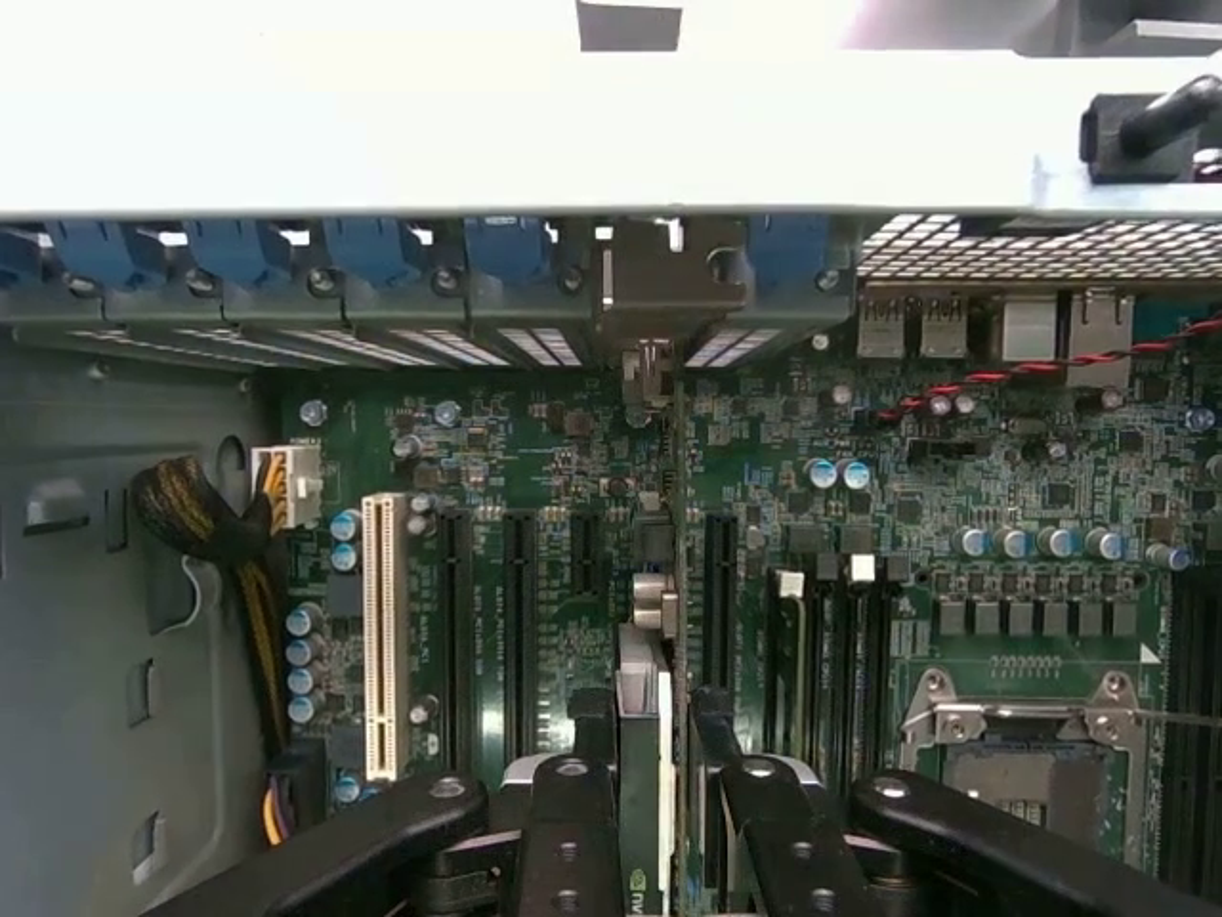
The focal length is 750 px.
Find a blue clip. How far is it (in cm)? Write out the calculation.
Pixel: (506, 247)
Edges: (468, 250), (550, 250)
Size in the image = 550 - 468 = 82 px
Actual size: about 1.2 cm
Distance = focal length * actual size / size in the image = 750 * 1.2 / 82 = 11.0 cm
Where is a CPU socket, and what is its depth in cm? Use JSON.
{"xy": [1020, 734], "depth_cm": 23.0}
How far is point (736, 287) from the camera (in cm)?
11.9
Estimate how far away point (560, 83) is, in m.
0.077
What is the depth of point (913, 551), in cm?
22.9
